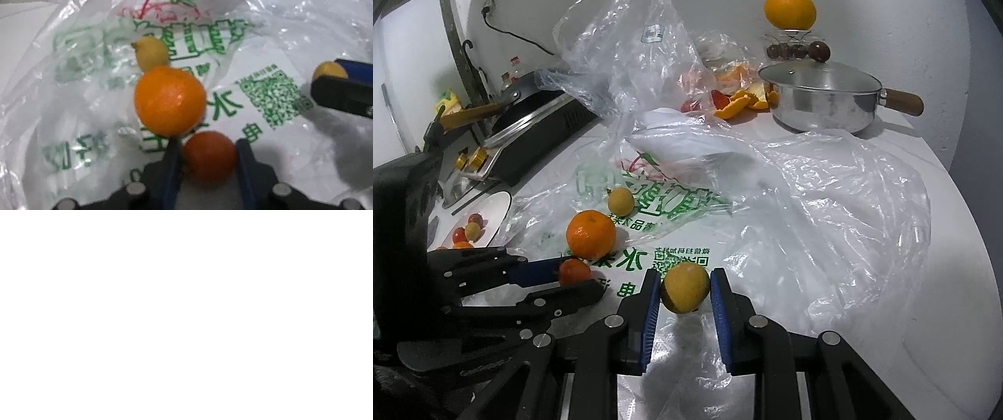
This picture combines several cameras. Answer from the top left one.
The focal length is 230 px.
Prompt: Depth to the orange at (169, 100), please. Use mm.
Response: Close to 112 millimetres.

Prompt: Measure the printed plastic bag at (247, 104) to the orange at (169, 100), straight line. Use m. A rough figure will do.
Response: Best guess: 0.06 metres.

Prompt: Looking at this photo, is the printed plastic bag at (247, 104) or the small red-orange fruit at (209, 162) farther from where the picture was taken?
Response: The printed plastic bag is the more distant one.

